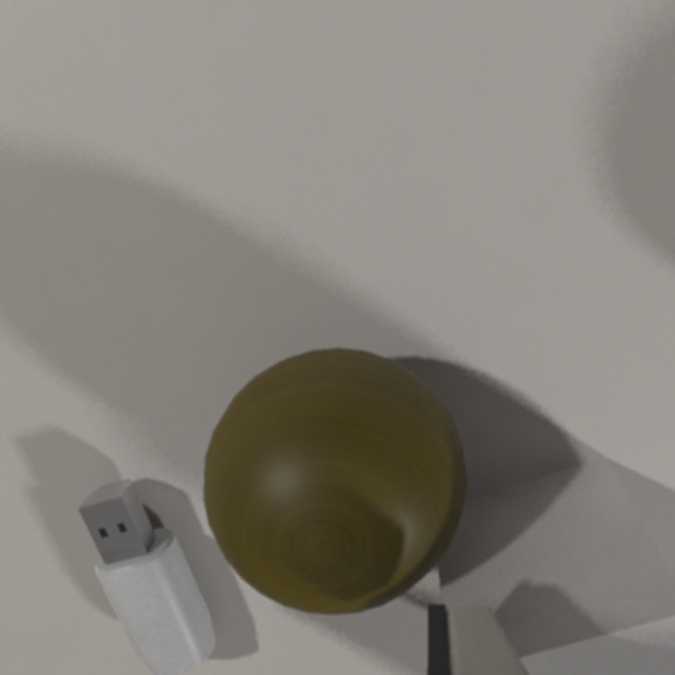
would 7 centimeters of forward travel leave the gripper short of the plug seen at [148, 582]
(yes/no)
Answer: No.
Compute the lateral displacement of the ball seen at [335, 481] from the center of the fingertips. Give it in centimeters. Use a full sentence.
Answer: Seen from the wrist camera, the ball seen at [335, 481] is offset from the fingertips by 1.7 centimeters to the right.
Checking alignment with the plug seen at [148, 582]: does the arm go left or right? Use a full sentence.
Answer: For alignment with the plug seen at [148, 582], the direction of travel is left.
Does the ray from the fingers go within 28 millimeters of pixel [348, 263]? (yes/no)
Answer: No.
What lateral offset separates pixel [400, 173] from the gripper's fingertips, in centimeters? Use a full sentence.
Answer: The side-to-side move that centers the gripper on pixel [400, 173] is 2.4 centimeters to the right.
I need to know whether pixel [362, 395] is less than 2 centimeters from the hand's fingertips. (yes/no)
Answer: No.
